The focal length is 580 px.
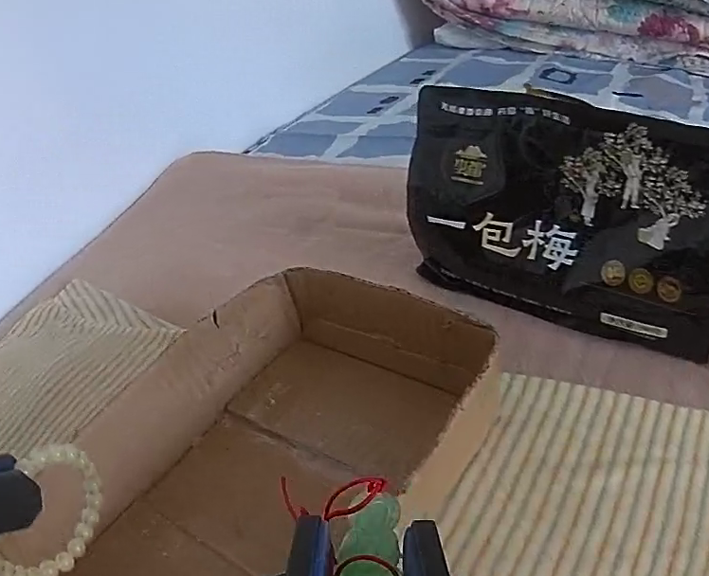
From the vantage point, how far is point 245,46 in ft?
2.609

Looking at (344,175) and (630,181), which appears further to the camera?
(344,175)

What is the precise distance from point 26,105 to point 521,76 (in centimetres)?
74.7

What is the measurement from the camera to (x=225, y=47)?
763 mm

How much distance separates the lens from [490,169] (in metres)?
0.395

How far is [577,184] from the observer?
1.192ft

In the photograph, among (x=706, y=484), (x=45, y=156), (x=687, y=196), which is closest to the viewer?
(x=706, y=484)

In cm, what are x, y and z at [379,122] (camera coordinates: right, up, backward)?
(3.5, 23.7, -81.0)

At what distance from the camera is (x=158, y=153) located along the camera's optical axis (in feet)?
2.332

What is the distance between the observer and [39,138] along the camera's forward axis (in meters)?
0.561

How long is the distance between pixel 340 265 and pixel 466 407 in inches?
10.04

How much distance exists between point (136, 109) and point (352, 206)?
31.3 centimetres

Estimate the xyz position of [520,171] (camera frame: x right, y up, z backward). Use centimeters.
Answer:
(11.2, 8.2, -38.3)

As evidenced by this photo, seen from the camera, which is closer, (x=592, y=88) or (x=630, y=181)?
(x=630, y=181)

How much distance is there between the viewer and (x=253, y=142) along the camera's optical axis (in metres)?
0.856

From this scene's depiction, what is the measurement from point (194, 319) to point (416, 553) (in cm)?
39.0

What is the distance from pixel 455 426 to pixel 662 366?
0.183m

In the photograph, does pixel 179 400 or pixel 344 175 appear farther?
pixel 344 175

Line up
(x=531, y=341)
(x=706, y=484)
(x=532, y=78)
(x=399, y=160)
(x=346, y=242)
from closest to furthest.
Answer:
(x=706, y=484), (x=531, y=341), (x=346, y=242), (x=399, y=160), (x=532, y=78)

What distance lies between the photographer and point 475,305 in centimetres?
42.9

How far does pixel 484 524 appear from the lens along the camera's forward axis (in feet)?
0.911

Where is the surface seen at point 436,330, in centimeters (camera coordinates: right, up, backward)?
(4.7, -2.4, -33.4)

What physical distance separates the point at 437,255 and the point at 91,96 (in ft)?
1.471
